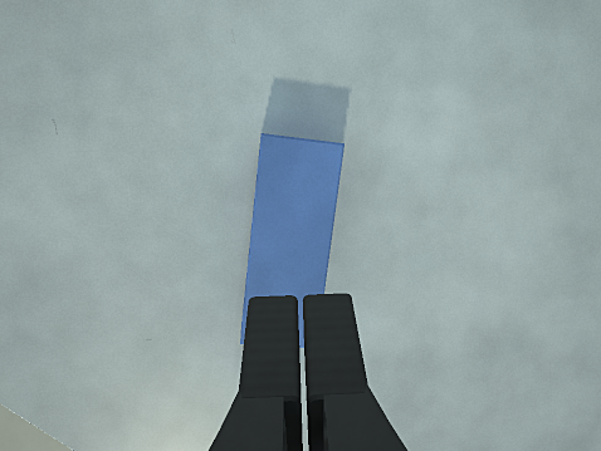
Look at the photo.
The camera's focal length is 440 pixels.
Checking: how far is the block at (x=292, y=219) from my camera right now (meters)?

0.194

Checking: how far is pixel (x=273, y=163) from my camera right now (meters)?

0.189

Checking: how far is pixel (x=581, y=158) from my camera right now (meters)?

0.229

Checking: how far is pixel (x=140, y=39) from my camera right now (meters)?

0.196

